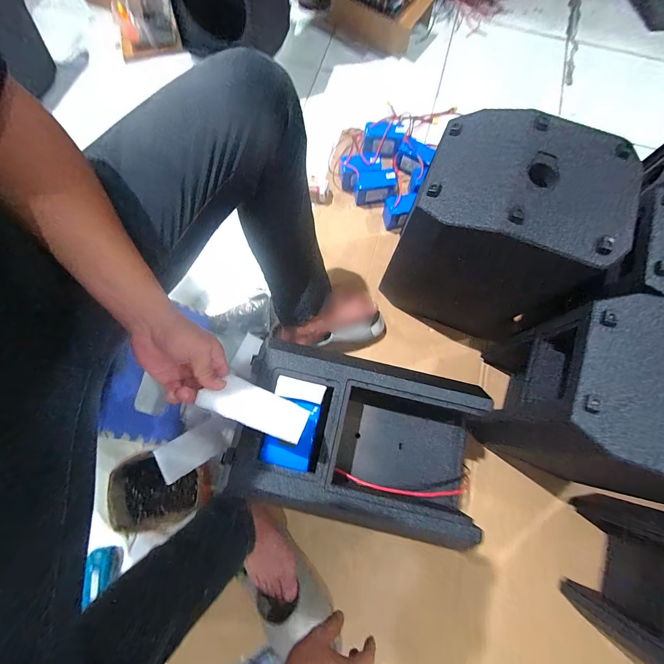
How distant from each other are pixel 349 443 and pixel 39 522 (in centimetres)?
39.6

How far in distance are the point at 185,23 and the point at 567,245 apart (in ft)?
3.81

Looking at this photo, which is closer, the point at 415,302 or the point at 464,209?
the point at 464,209

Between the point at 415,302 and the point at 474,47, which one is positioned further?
the point at 474,47

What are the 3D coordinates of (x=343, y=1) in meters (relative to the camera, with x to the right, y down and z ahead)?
(0.042, -1.177, 1.123)

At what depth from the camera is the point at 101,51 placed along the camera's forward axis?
104.2 cm

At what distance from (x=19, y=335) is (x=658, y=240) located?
0.91 m

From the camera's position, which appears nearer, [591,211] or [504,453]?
[591,211]

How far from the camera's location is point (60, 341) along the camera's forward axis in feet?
1.33

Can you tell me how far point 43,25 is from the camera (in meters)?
1.04

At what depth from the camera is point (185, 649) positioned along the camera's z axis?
57.9 cm

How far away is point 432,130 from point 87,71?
117.0 cm

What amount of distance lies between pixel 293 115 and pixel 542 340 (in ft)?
1.81

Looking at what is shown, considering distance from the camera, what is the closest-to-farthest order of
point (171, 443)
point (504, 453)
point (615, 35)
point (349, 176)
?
point (171, 443)
point (504, 453)
point (349, 176)
point (615, 35)

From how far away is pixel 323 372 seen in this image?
473 mm

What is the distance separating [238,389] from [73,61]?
1.37 metres

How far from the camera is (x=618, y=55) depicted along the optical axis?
113.1 centimetres

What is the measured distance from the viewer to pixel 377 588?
26.43 inches

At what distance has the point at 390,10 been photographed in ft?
3.31

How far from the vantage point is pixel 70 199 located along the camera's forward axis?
1.041 ft

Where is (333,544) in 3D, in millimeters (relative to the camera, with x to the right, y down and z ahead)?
(4, 467, 694)

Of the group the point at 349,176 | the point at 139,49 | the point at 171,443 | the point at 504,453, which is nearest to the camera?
the point at 171,443

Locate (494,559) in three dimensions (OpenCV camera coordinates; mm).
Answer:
(349, 487, 677)
